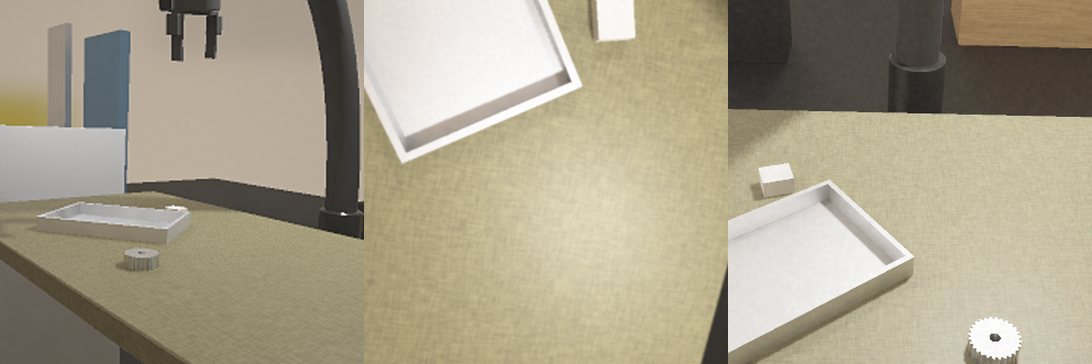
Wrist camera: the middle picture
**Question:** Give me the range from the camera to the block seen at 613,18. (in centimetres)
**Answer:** ~34.5 cm

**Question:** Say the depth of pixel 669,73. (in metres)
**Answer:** ~0.383 m

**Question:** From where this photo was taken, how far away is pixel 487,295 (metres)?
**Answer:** ~0.410 m

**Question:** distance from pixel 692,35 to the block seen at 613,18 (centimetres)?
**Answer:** ~8.5 cm

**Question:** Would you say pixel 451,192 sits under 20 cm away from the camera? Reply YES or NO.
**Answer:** NO

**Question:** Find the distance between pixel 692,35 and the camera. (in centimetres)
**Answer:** ~37.7 cm

